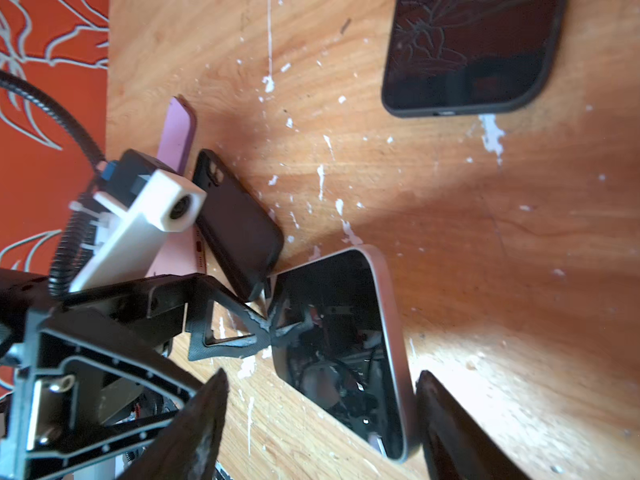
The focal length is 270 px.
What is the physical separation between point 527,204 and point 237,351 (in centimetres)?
21.7

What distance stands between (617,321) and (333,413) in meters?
0.12

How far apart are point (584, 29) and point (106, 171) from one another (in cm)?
24.8

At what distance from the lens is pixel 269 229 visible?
0.22 m

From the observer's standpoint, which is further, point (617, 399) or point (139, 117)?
point (139, 117)

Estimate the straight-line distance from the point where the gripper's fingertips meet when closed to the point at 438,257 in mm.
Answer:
85

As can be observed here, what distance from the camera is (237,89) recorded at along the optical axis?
0.26 m

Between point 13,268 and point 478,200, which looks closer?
point 478,200

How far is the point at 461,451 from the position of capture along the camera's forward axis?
0.219 feet

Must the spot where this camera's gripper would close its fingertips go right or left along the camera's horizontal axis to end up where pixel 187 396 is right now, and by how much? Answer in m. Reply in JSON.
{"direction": "left", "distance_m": 0.061}

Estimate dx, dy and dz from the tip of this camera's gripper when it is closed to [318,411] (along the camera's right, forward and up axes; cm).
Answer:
(-0.1, 9.7, -6.5)

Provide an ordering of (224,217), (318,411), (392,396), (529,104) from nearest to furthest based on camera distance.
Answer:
(392,396), (529,104), (318,411), (224,217)

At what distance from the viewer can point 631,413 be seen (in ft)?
0.32

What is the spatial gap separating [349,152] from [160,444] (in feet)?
0.52

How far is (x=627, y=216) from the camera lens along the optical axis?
0.315 ft

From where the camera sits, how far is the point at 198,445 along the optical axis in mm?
75

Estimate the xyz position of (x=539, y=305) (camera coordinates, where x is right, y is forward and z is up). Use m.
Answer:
(0.092, 0.113, -0.025)

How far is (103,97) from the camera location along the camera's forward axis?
0.60 metres

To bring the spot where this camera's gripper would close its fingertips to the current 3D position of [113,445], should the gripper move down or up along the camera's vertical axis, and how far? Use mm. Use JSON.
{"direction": "down", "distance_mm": 42}

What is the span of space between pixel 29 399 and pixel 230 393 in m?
0.17

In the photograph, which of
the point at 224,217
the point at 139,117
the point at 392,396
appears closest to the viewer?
the point at 392,396

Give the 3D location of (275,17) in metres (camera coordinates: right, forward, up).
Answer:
(-0.037, 0.219, 0.174)

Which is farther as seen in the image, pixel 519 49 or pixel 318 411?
pixel 318 411

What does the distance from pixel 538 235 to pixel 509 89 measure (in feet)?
0.19

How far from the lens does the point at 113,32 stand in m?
0.54

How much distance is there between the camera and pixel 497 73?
0.11 m

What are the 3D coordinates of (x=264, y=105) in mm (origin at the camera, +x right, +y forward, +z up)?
(-48, 229, 109)
